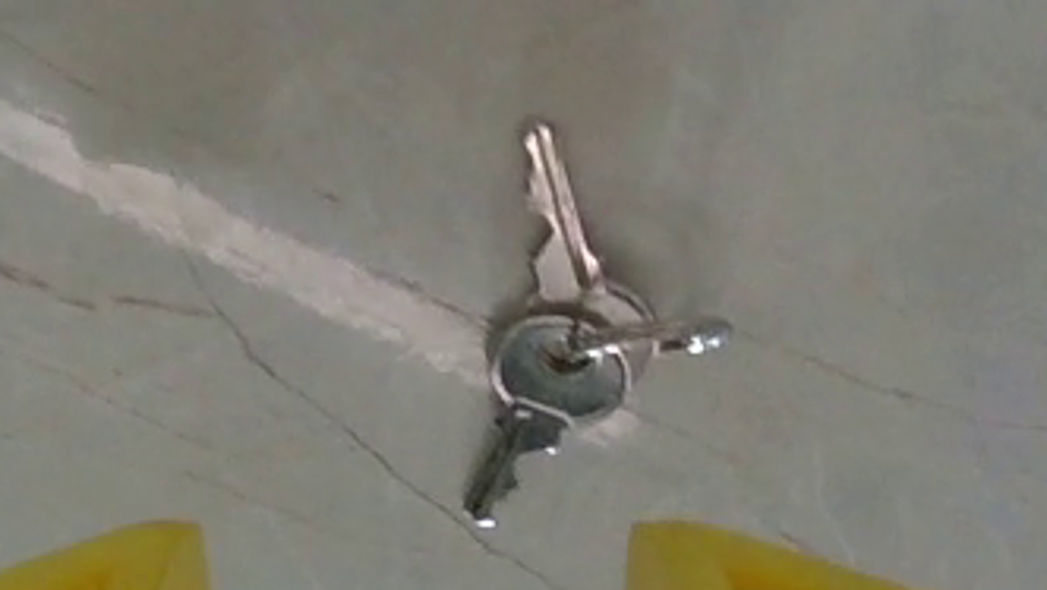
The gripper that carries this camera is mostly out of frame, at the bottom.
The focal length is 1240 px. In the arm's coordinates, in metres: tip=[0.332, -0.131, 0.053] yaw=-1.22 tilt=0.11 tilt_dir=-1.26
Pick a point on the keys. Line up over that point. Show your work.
Keys: pixel (553, 345)
Going straight down, the gripper lands at: (377, 315)
Offset right in the image ≈ 0.018 m
Offset up in the image ≈ -0.004 m
Image right, in the arm's axes = (cos(yaw), sin(yaw)) = (cos(-1.22), sin(-1.22)) = (0.344, -0.939)
Image up, in the arm's axes = (-sin(yaw), cos(yaw)) = (0.939, 0.344)
Move = offset right × image right + offset up × image up = 0.018 × (0.344, -0.939) + (-0.004) × (0.939, 0.344) = (0.002, -0.018) m
Goal = tip + move = (0.332, -0.131) + (0.002, -0.018) = (0.334, -0.149) m
Length of the move = √(0.002² + (-0.018)²) = 0.018 m
Lined up before the move (within 0.02 m)? 0.018 < 0.02, so yes
